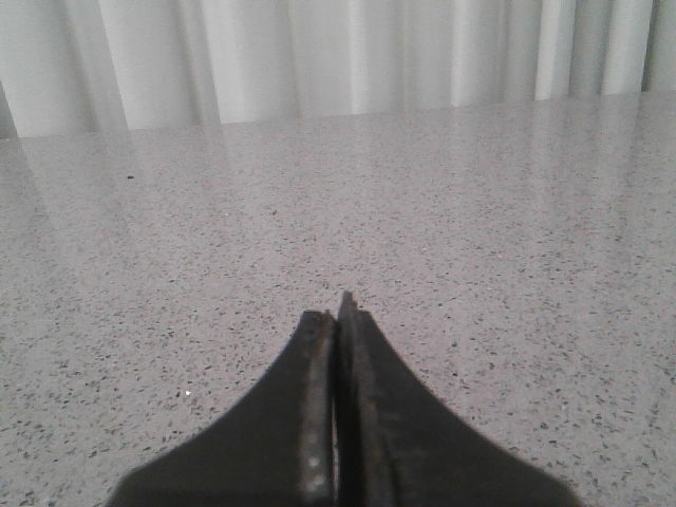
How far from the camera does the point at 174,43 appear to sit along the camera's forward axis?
674 millimetres

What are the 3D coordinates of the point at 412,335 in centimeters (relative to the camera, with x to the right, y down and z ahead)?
(3.5, 5.0, 24.6)

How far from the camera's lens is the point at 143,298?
0.300 m

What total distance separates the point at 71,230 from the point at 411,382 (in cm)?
38.4

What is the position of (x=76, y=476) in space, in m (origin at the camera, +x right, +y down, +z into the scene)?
(-0.095, 0.089, 0.189)

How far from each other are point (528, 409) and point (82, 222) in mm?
359

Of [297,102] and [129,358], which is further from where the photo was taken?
[297,102]

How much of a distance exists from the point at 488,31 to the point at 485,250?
43.8cm

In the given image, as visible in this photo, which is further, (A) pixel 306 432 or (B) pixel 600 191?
(B) pixel 600 191

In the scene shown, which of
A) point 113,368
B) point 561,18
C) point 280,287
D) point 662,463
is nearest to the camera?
point 662,463

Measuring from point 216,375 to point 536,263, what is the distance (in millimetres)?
185

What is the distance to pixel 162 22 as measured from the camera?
660mm

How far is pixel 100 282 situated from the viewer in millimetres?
322

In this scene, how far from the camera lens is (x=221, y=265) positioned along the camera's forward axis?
0.328 metres

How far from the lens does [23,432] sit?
211mm

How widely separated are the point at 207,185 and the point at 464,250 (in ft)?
0.848

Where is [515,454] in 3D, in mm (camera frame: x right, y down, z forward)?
(61, 78, 181)

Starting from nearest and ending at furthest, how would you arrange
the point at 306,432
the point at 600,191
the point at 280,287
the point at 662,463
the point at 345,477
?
the point at 306,432
the point at 345,477
the point at 662,463
the point at 280,287
the point at 600,191

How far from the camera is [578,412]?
0.196m

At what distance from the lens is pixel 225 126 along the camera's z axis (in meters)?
0.692

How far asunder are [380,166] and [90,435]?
0.339 meters

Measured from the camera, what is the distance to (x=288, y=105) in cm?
70.4

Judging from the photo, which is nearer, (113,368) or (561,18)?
(113,368)
